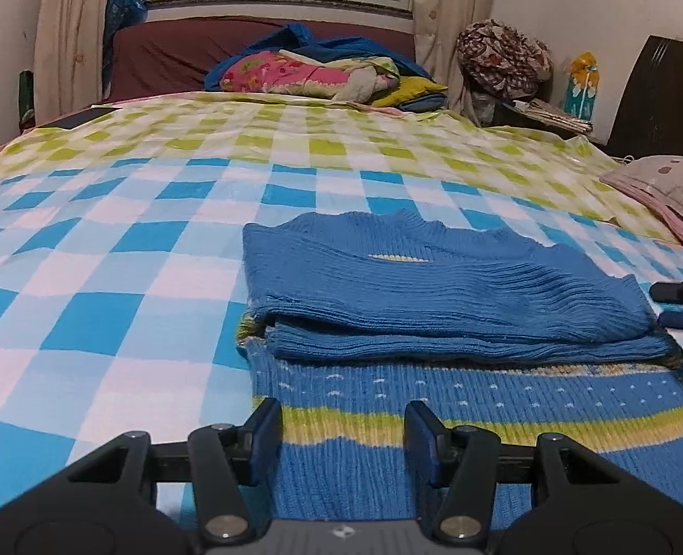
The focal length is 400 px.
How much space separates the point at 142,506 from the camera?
0.057 m

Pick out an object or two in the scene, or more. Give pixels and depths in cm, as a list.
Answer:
- blue sweater [447,308]: 23.3 cm
- checkered bedspread [72,292]: 22.8 cm

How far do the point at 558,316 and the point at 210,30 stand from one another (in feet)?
6.740

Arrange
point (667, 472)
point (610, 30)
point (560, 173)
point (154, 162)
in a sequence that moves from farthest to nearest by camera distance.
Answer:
point (610, 30), point (560, 173), point (154, 162), point (667, 472)

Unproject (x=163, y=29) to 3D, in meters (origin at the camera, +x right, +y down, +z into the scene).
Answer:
(-0.907, -1.304, 1.625)

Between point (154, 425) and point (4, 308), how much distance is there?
166 mm

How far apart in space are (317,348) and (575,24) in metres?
2.241

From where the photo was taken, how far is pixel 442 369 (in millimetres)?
207

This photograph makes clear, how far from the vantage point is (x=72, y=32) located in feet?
4.527

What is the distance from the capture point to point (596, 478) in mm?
69

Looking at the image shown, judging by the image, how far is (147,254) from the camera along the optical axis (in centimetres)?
27.8

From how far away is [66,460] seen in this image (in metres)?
0.128

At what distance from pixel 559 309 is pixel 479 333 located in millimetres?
83

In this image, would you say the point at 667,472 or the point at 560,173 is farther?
the point at 560,173

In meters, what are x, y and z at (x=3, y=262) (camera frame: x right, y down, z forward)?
(-0.290, -0.022, 0.252)

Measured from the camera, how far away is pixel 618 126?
122.4 cm

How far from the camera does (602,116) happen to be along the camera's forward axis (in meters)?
1.443
